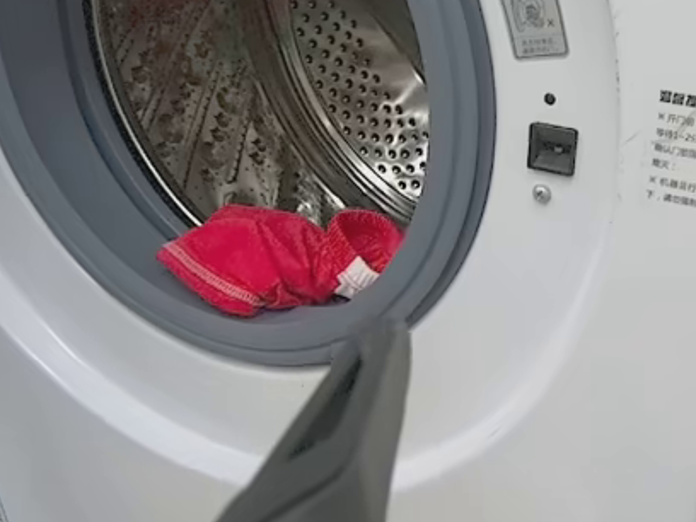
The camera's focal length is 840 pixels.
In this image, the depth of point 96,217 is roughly 55.9cm.
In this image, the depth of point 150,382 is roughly 57.4cm.
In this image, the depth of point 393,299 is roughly 43.4cm.
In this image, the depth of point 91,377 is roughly 59.4cm.
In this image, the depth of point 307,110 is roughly 82.6cm.
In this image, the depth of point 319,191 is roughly 80.7cm.
